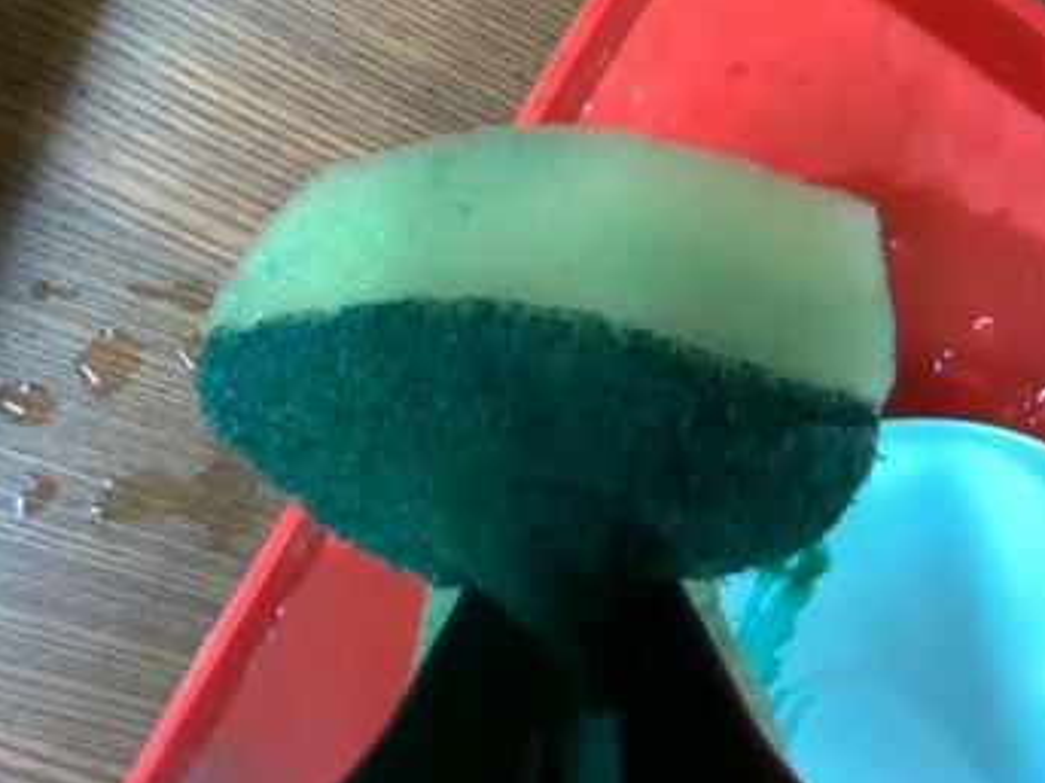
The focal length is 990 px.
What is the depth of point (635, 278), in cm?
7.4
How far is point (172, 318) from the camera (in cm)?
21.0
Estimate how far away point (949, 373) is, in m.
0.242
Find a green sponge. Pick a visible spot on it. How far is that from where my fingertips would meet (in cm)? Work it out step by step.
Where the fingertips would meet: at (572, 597), depth ≈ 9.5 cm
Green sponge: at (549, 354), depth ≈ 7.2 cm
Ahead = object depth - fingertip depth = 7.2 - 9.5 = -2.3 cm
Right of the fingertips ≈ -0.1 cm
Down from the fingertips ≈ -2.6 cm
Straight-line distance = √(ahead² + right² + down²) = √((-2.3)² + (-0.1)² + (-2.6)²) = 3.5 cm
